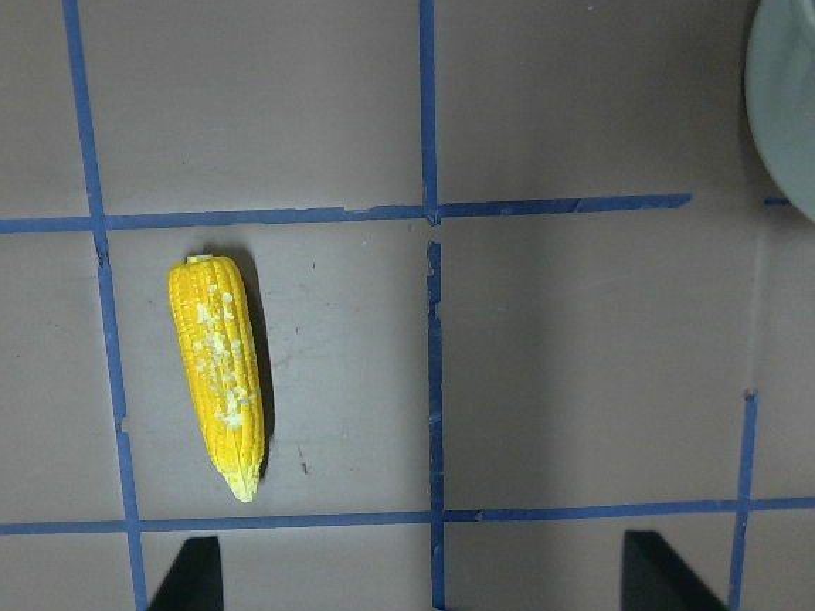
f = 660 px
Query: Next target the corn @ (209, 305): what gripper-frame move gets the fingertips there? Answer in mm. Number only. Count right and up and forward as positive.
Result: (-119, +33, +291)
